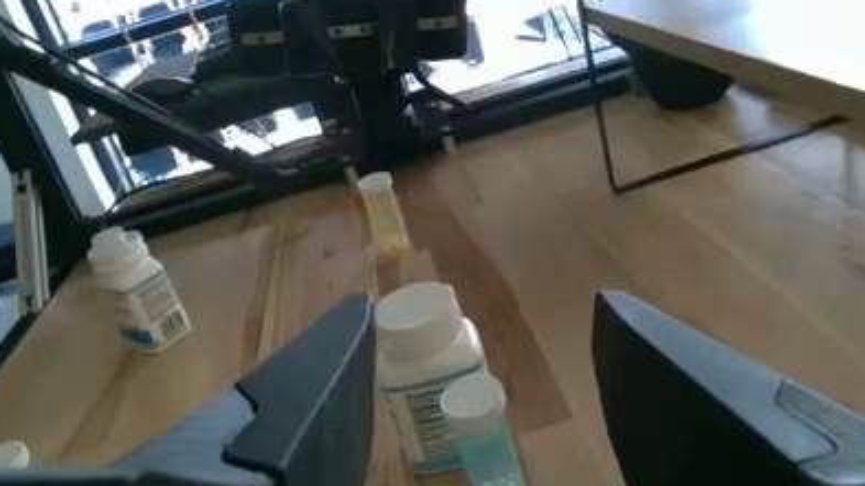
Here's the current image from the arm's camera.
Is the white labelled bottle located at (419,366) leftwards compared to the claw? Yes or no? yes
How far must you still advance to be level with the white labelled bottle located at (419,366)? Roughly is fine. 17cm
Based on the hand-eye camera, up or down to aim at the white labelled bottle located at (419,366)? down
